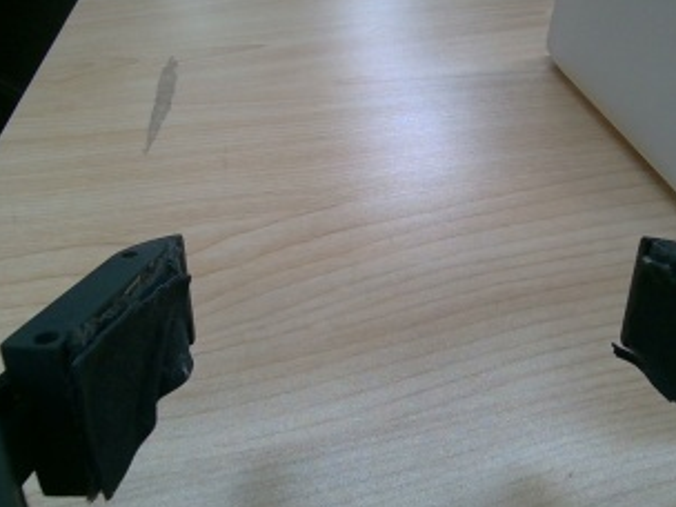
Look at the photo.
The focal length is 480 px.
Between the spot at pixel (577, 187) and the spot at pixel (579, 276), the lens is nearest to the spot at pixel (579, 276).
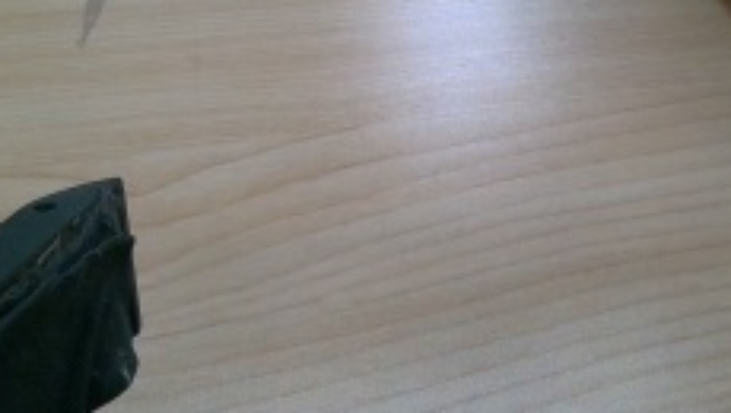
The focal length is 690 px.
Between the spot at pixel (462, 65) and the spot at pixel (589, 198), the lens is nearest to the spot at pixel (589, 198).
